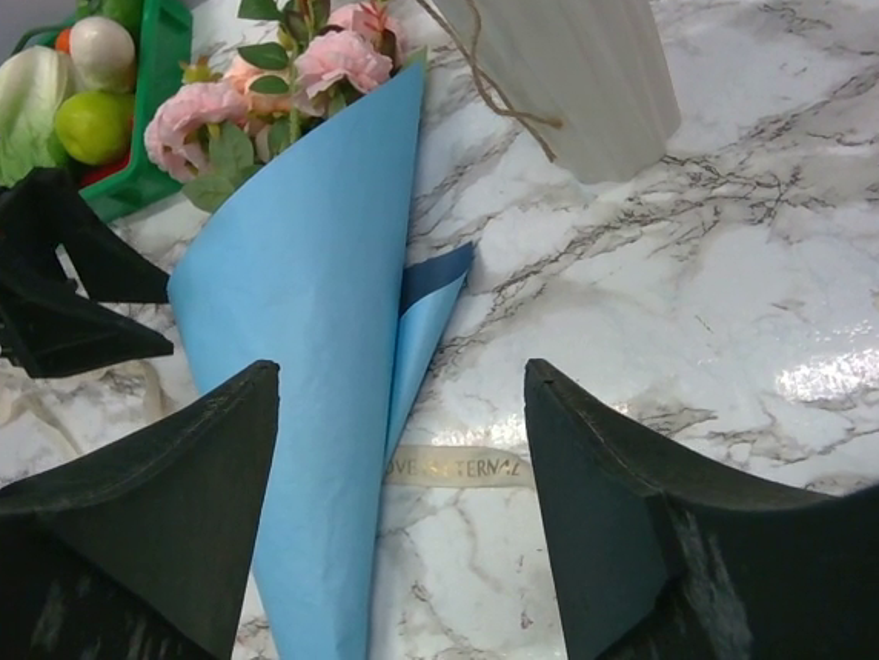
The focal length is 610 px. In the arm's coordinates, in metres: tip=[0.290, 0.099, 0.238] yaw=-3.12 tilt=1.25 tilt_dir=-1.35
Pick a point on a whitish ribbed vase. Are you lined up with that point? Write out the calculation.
Whitish ribbed vase: at (570, 45)
Going straight down, the gripper lands at: (620, 440)
Gap right in the picture ≈ 0.029 m (measured parallel to the ground, though from here the point appears left of the landing spot)
Gap up in the picture ≈ 0.148 m
Picture right, in the arm's axes = (cos(yaw), sin(yaw)) = (cos(-3.12), sin(-3.12)) = (-1.000, -0.022)
Picture up, in the arm's axes = (-sin(yaw), cos(yaw)) = (0.022, -1.000)
Move = gap right · picture right + gap up · picture up = 0.029 · (-1.000, -0.022) + 0.148 · (0.022, -1.000) = (-0.026, -0.149) m
Goal = tip + move = (0.290, 0.099) + (-0.026, -0.149) = (0.264, -0.050) m
Length of the move = √((-0.026)² + (-0.149)²) = 0.151 m
Lined up (within 0.02 m)? 0.151 ≥ 0.02, so no
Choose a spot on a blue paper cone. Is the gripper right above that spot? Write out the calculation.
Blue paper cone: at (288, 282)
Going straight down, the gripper lands at: (620, 440)
Gap right in the picture ≈ -0.165 m
Gap up in the picture ≈ 0.095 m
Picture right, in the arm's axes = (cos(yaw), sin(yaw)) = (cos(-3.12), sin(-3.12)) = (-1.000, -0.022)
Picture up, in the arm's axes = (-sin(yaw), cos(yaw)) = (0.022, -1.000)
Move = gap right · picture right + gap up · picture up = -0.165 · (-1.000, -0.022) + 0.095 · (0.022, -1.000) = (0.167, -0.091) m
Goal = tip + move = (0.290, 0.099) + (0.167, -0.091) = (0.457, 0.008) m
Length of the move = √(0.167² + (-0.091)²) = 0.190 m
Lined up (within 0.02 m)? 0.190 ≥ 0.02, so no
